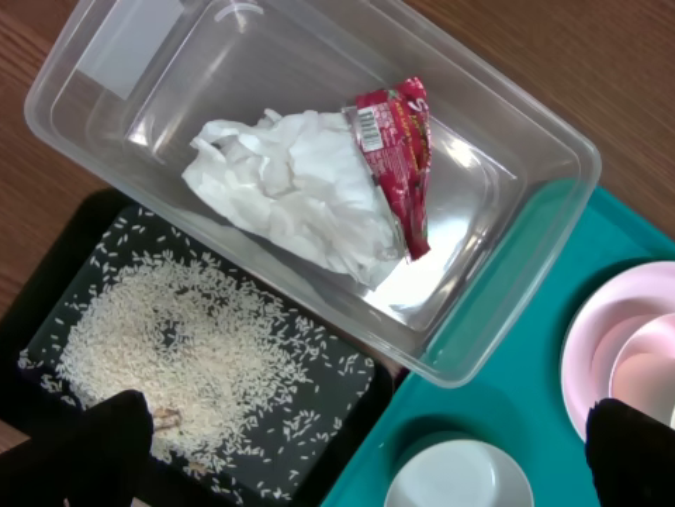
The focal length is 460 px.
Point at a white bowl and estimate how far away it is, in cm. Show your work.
Pixel: (461, 480)
Endpoints: (397, 473), (525, 473)
Size in the image = 525 - 397 = 128 px
Physical size ≈ 10.7 cm
Depth = focal length · physical size / size in the image = 460 · 10.7 / 128 = 38.5 cm
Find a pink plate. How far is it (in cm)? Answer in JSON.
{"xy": [595, 338], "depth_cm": 39.8}
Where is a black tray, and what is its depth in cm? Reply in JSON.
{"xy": [4, 372], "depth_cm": 35.6}
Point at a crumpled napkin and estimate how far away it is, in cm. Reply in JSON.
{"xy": [293, 190], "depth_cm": 34.4}
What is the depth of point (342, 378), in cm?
38.6
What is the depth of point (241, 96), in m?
0.368
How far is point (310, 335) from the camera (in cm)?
38.2
